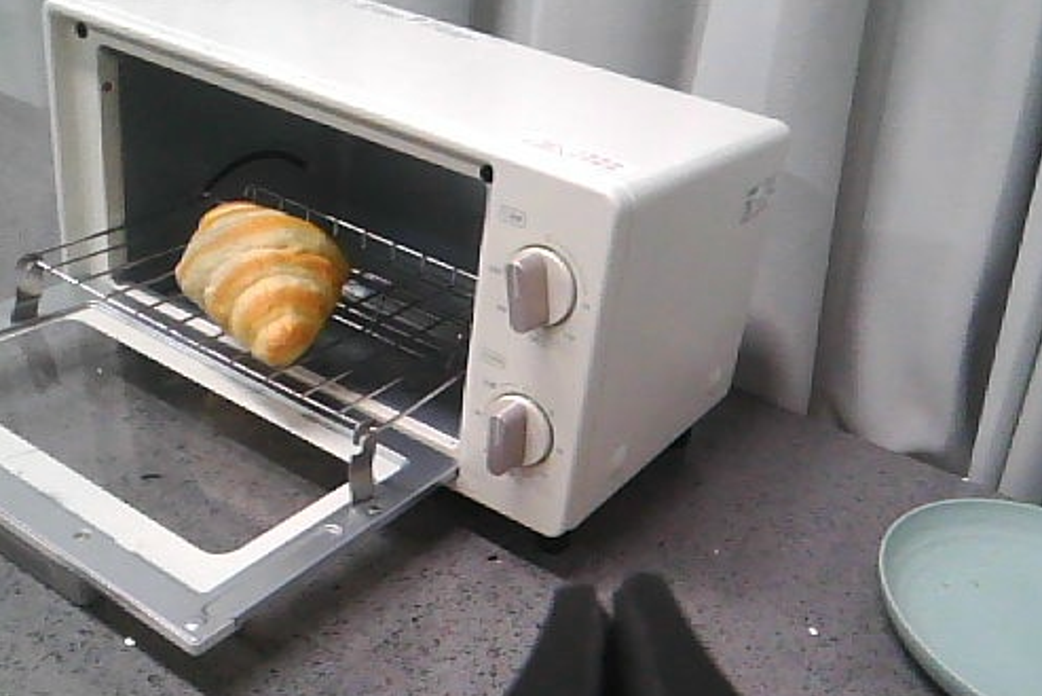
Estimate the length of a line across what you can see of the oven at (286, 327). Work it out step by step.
Actual size ≈ 37.3 cm
Opposite edges: (37, 254), (669, 441)
Size in pixels = √((669 − 37)² + (441 − 254)²) = 659 px
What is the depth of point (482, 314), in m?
0.479
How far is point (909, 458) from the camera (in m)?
0.720
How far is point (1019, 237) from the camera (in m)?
0.635
